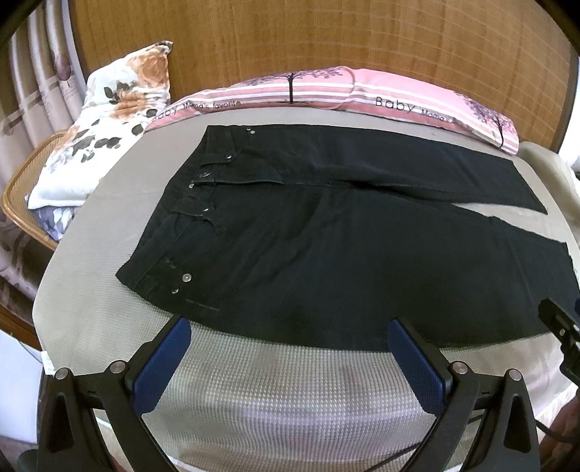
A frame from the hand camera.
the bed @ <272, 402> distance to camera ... 15 centimeters
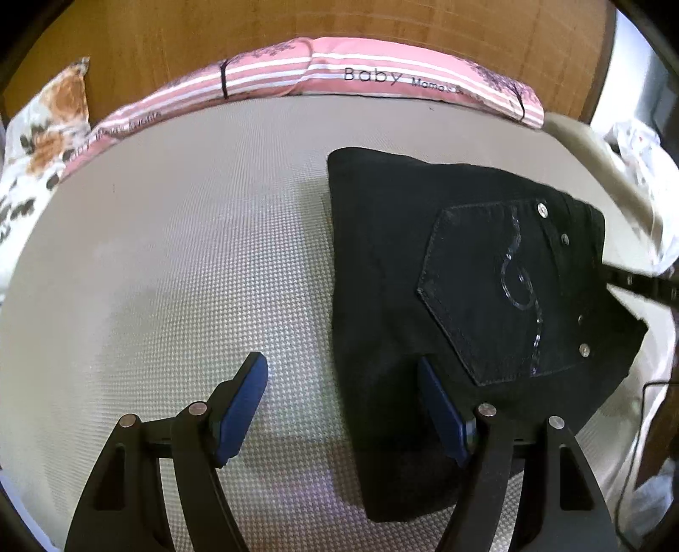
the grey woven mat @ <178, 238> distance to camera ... 18 centimeters
